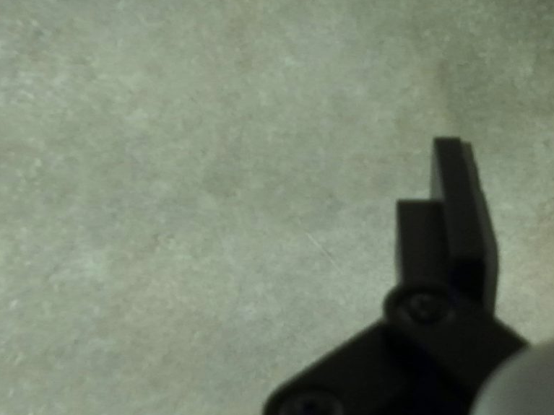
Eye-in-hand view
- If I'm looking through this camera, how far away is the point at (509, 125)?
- Roughly 7.7 inches
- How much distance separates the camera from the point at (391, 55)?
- Roughly 7.1 inches
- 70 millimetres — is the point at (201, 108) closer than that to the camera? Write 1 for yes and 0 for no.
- 0
